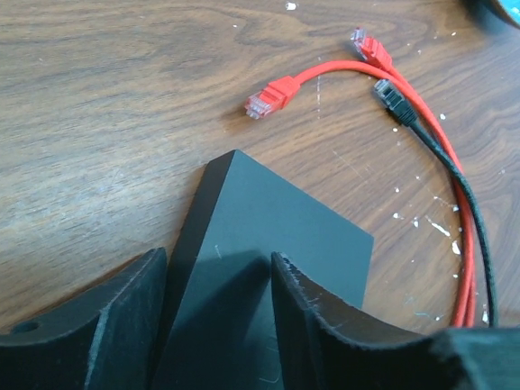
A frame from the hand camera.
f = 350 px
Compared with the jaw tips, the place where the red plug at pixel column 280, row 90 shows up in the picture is higher.
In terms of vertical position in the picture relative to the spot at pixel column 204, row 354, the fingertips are further up.
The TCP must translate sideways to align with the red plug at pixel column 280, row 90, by 0.032 m to the right.
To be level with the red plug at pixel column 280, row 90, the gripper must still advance 0.086 m.
